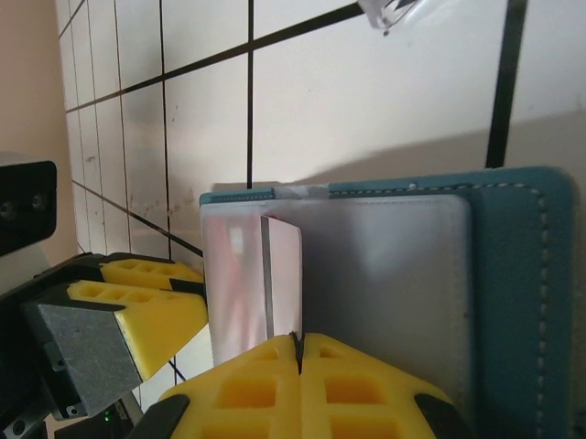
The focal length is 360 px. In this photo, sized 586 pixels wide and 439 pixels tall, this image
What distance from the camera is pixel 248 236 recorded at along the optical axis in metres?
0.137

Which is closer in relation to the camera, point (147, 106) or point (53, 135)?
point (147, 106)

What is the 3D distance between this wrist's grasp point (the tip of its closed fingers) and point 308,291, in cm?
2.9

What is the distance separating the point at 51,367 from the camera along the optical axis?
16.6 centimetres

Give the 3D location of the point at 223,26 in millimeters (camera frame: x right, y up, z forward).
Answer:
(-31, 88, 160)

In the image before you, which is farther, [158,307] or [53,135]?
[53,135]

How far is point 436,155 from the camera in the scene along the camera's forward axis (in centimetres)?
8.9

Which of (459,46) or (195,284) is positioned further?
(195,284)

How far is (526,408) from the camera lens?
0.071 meters

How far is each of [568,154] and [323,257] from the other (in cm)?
6.5

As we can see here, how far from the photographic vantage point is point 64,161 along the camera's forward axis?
597 millimetres

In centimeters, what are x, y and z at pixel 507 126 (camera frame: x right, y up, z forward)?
(4.5, 2.0, 7.6)

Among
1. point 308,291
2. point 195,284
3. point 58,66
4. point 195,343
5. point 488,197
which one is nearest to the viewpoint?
point 488,197

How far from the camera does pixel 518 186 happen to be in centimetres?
6.9

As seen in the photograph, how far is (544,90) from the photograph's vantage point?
7.0 cm

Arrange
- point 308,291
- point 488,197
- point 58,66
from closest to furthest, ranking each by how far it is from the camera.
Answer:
point 488,197 < point 308,291 < point 58,66

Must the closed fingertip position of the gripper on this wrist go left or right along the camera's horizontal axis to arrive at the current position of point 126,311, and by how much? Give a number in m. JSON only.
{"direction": "left", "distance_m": 0.073}

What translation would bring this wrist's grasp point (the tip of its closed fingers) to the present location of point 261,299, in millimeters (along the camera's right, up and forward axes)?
(-13, 7, 39)

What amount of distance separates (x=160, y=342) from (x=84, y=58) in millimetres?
366

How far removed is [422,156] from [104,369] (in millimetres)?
157

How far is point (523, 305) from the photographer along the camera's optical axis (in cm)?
7.0

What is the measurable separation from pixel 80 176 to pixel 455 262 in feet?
1.737

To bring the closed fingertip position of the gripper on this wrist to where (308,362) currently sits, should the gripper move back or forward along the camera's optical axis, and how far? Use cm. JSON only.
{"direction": "back", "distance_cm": 1.9}

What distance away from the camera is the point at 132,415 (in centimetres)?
38.7

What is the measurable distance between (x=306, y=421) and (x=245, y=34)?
14.3 centimetres

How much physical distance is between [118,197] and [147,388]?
0.591 feet

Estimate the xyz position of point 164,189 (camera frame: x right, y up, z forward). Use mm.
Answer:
(-85, 22, 240)
